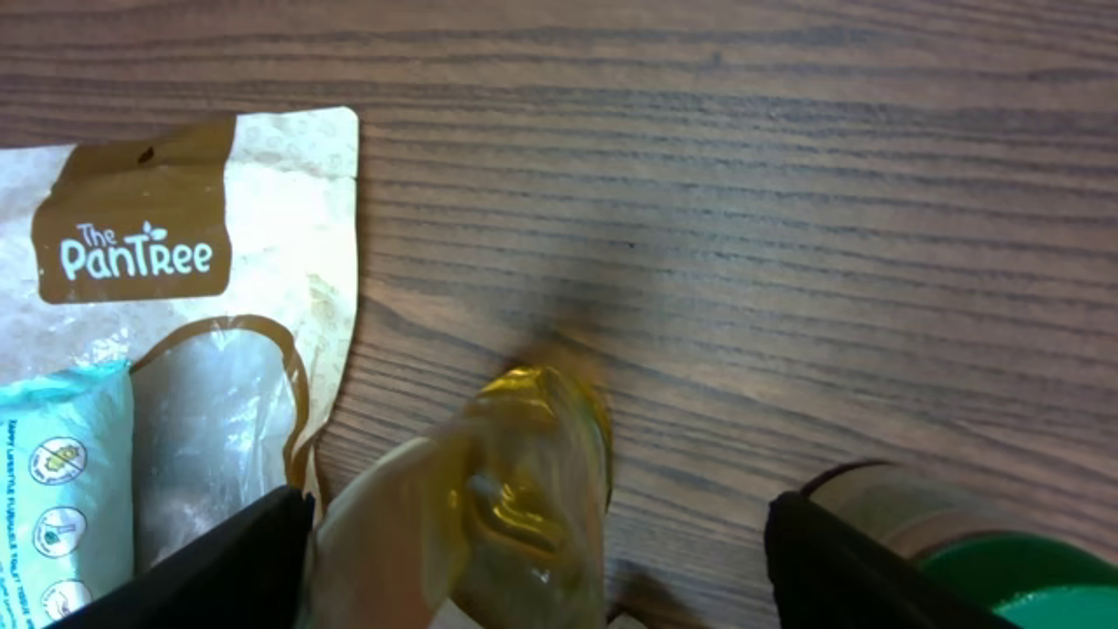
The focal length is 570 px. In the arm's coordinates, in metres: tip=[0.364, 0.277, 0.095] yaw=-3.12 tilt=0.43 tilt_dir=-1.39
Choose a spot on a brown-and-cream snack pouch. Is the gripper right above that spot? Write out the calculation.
Brown-and-cream snack pouch: pixel (180, 238)
Spot straight below the gripper: (575, 416)
Offset right in the picture ≈ -0.135 m
Offset up in the picture ≈ 0.058 m
Picture right, in the arm's axes = (cos(yaw), sin(yaw)) = (cos(-3.12), sin(-3.12)) = (-1.000, -0.022)
Picture up, in the arm's axes = (-sin(yaw), cos(yaw)) = (0.022, -1.000)
Move = offset right × picture right + offset up × picture up = -0.135 × (-1.000, -0.022) + 0.058 × (0.022, -1.000) = (0.136, -0.055) m
Goal = tip + move = (0.364, 0.277) + (0.136, -0.055) = (0.500, 0.222) m
Distance to move = √(0.136² + (-0.055)²) = 0.147 m
Lined up (within 0.02 m)? 0.147 ≥ 0.02, so no
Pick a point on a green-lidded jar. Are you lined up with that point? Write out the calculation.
Green-lidded jar: pixel (1015, 570)
Spot straight below the gripper: (575, 416)
Offset right in the picture ≈ 0.091 m
Offset up in the picture ≈ -0.016 m
Picture right, in the arm's axes = (cos(yaw), sin(yaw)) = (cos(-3.12), sin(-3.12)) = (-1.000, -0.022)
Picture up, in the arm's axes = (-sin(yaw), cos(yaw)) = (0.022, -1.000)
Move = offset right × picture right + offset up × picture up = 0.091 × (-1.000, -0.022) + (-0.016) × (0.022, -1.000) = (-0.091, 0.014) m
Goal = tip + move = (0.364, 0.277) + (-0.091, 0.014) = (0.273, 0.291) m
Distance to move = √((-0.091)² + 0.014²) = 0.092 m
Lined up (within 0.02 m)? 0.092 ≥ 0.02, so no
